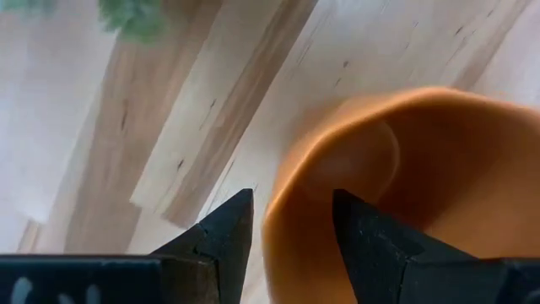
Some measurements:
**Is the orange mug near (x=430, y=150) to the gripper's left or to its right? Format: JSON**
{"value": "right"}

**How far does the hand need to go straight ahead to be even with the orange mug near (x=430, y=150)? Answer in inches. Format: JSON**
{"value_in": 1.2}

